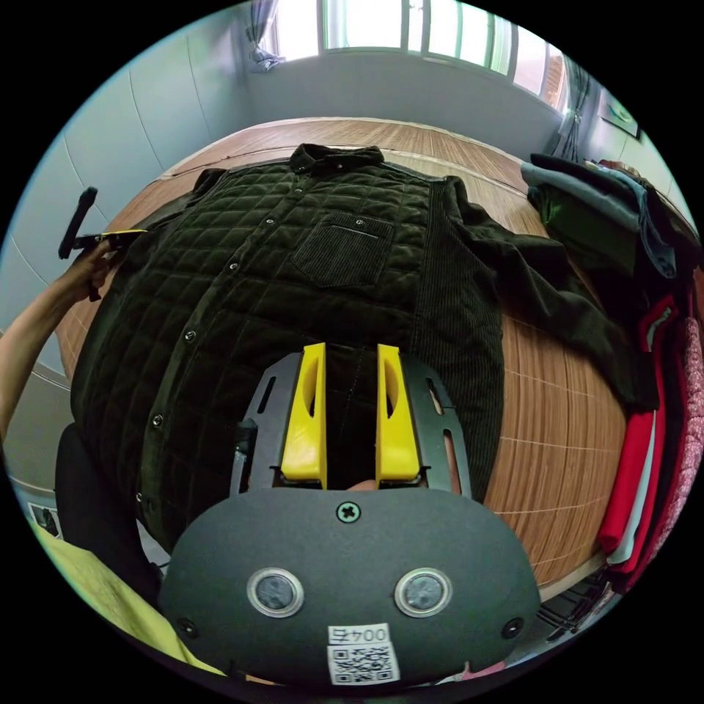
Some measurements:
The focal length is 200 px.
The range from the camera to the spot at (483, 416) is 6 inches.
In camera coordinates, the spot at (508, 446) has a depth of 6 inches.
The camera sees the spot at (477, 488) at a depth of 5 inches.
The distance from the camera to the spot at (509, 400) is 6 inches.
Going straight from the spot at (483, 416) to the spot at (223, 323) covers 10 inches.
